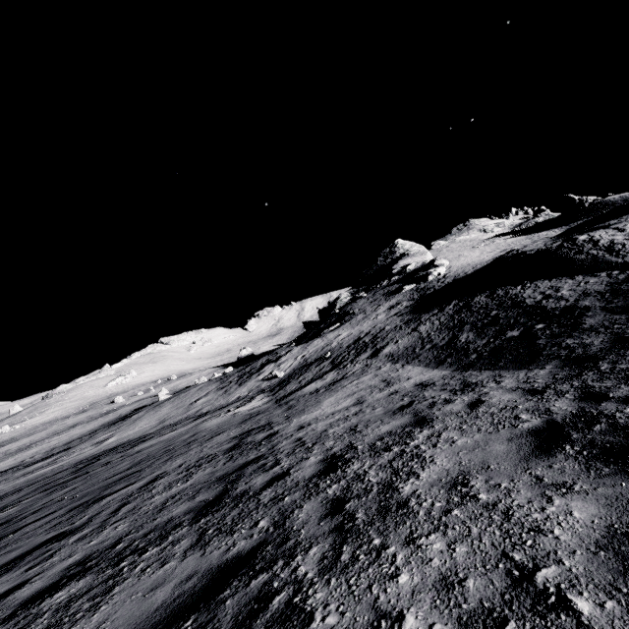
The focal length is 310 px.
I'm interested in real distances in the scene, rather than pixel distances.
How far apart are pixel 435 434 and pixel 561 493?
2.50 meters

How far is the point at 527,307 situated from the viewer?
14211 mm

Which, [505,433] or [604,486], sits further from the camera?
[505,433]

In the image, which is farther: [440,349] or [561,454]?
[440,349]

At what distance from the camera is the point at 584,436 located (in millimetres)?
3623

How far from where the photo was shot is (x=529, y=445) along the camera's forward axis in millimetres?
3818

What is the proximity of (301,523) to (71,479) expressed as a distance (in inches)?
603

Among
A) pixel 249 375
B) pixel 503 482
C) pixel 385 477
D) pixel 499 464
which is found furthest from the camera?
pixel 249 375

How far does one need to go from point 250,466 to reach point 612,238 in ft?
72.1

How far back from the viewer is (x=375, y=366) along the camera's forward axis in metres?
16.5

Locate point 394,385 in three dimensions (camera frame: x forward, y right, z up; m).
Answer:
(11.41, 2.91, -2.58)

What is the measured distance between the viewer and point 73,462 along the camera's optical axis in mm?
21500

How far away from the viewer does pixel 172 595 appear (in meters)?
3.12

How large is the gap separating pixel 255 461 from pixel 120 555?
9.82ft

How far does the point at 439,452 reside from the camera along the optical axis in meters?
4.41

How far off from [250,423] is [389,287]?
41993 millimetres

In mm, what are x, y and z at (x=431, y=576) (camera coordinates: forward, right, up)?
(2252, 841, -1875)

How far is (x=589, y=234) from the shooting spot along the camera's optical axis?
19.5 meters

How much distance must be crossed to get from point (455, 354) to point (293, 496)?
34.0 ft

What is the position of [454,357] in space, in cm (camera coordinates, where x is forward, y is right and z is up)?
(1253, 558, -170)

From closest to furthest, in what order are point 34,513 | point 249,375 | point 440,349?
1. point 34,513
2. point 440,349
3. point 249,375

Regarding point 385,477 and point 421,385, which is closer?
point 385,477

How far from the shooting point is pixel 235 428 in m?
12.6
